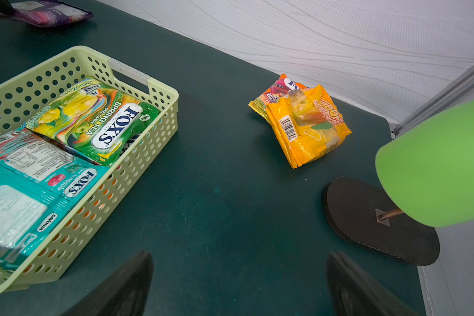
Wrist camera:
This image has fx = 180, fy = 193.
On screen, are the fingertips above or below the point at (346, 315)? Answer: above
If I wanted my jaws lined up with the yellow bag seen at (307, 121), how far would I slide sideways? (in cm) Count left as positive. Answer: -14.5
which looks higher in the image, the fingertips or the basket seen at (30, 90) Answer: the basket seen at (30, 90)
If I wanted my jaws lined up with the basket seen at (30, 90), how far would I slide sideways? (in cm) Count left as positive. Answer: 32.2
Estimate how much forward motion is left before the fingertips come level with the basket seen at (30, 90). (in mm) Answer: 232
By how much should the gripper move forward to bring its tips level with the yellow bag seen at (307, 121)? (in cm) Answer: 31.3
